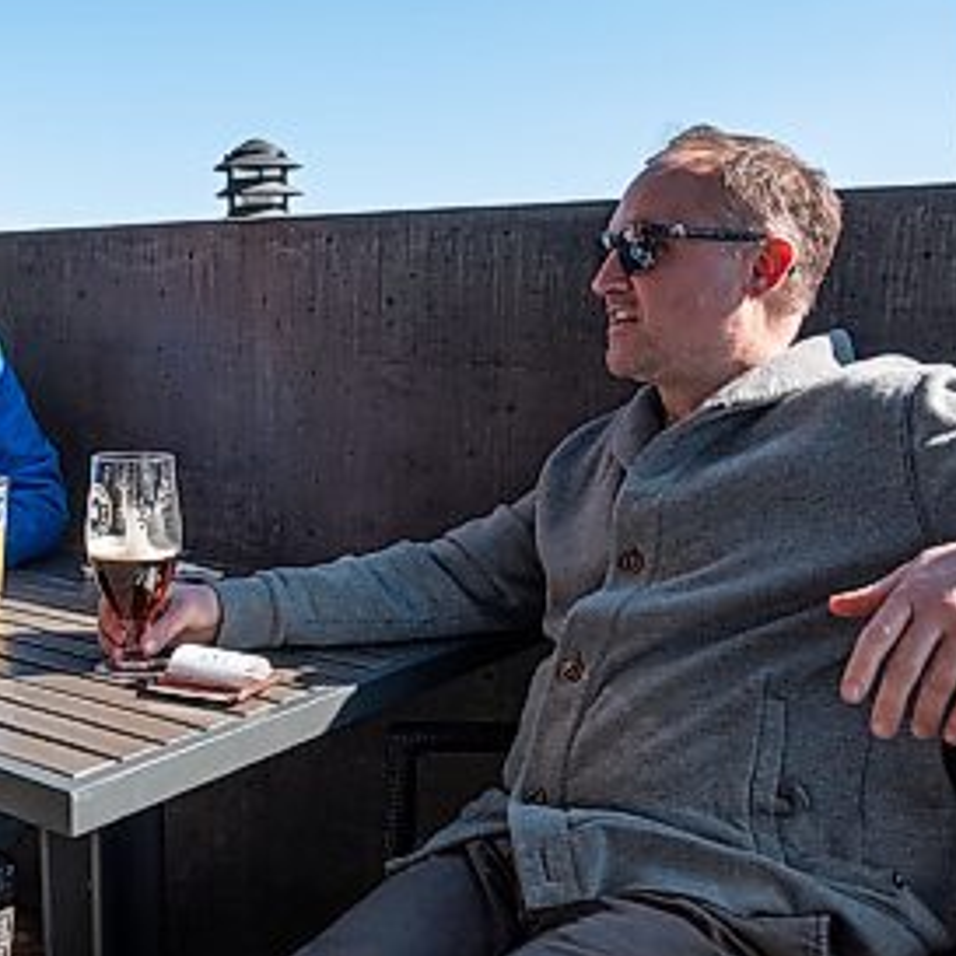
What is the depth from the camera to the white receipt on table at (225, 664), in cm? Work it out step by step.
Opposite edges: (166, 661), (272, 676)
Physical span parallel to the image plane ≈ 12.2 cm
Span in pixels = sqrt((272 - 166)^2 + (676 - 661)^2) = 107 px
Focal length ≈ 1260 px
Depth = focal length * physical span / span in pixels = 1260 * 12.2 / 107 = 143.7 cm
